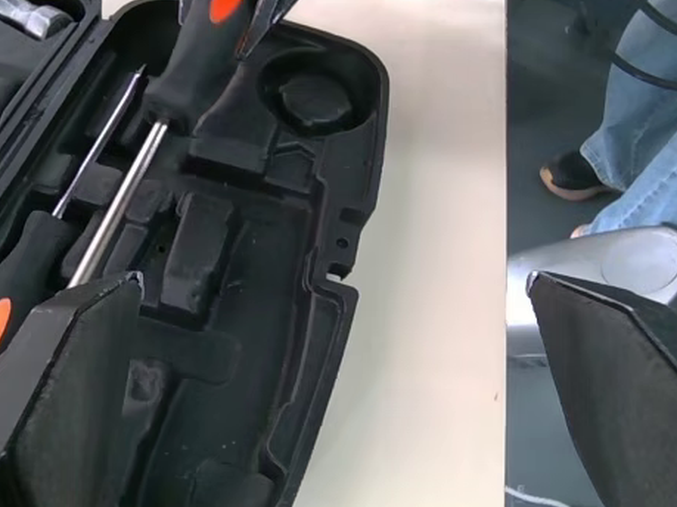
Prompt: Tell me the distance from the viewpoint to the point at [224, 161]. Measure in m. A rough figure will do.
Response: Approximately 0.25m.

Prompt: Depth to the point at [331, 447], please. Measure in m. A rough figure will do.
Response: Its depth is about 0.21m.

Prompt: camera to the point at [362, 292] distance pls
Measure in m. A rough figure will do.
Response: 0.25m from the camera.

